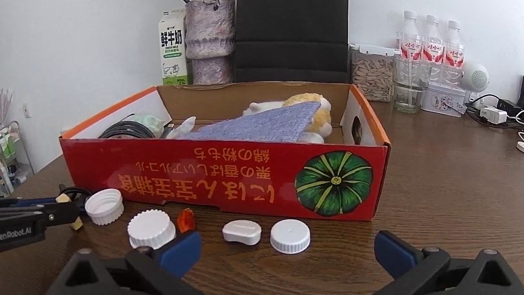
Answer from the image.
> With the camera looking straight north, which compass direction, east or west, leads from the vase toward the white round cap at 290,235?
East
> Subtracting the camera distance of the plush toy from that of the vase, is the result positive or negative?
Positive
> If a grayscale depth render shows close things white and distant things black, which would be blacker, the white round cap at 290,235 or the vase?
The vase
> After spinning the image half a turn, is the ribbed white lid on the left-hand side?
No
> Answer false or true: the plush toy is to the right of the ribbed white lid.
True
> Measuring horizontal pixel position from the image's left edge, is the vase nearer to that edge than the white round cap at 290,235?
Yes
